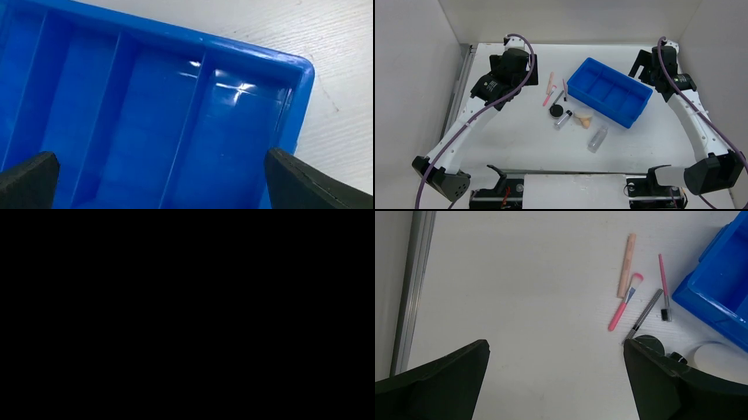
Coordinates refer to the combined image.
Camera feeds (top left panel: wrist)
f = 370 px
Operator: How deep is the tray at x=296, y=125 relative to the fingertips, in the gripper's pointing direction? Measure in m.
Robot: Roughly 0.09 m ahead of the tips.
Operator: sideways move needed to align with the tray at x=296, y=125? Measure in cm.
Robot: It's 10 cm to the right.
